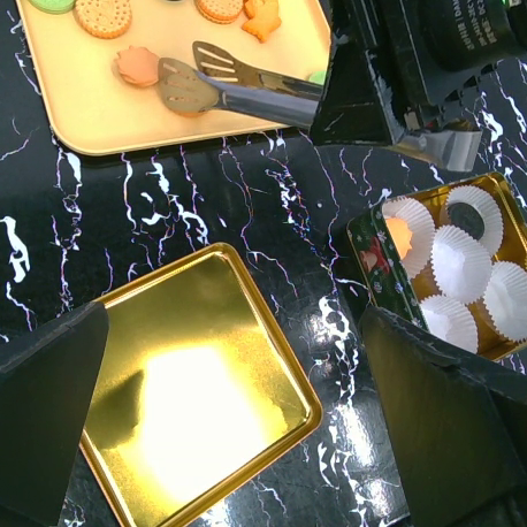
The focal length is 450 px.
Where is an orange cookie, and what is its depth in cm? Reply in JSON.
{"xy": [102, 5], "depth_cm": 40.2}
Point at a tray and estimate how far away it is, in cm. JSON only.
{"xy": [205, 396], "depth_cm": 35.4}
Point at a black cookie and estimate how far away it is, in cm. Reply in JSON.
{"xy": [465, 218], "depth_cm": 46.6}
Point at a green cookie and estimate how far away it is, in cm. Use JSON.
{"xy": [53, 1], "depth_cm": 39.3}
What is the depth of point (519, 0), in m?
0.18
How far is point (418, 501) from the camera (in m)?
0.11
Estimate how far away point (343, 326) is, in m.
0.41
